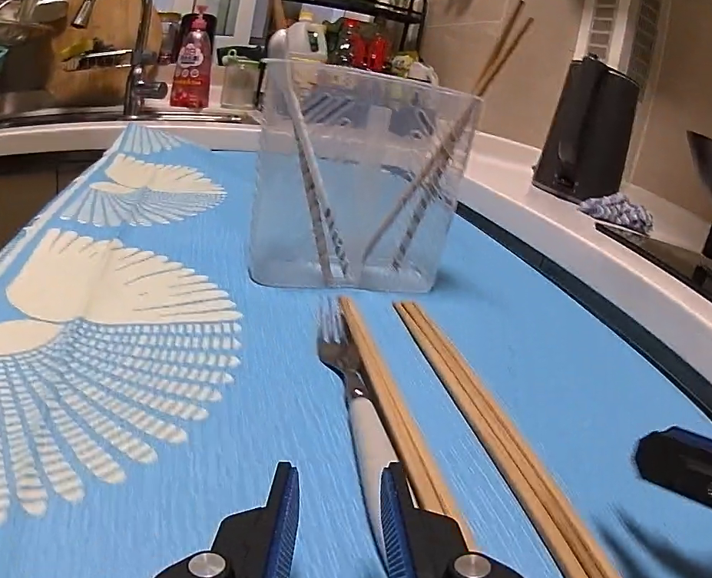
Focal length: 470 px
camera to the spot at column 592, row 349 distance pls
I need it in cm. 33 cm or so.
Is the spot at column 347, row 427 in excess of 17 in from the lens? no
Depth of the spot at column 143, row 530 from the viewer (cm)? It's roughly 13 cm from the lens.
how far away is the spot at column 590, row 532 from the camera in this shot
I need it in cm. Depth: 16 cm.
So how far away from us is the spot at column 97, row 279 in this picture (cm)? Depth: 28 cm.
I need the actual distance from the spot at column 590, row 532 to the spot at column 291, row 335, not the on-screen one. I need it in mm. Roughly 188 mm in a straight line.
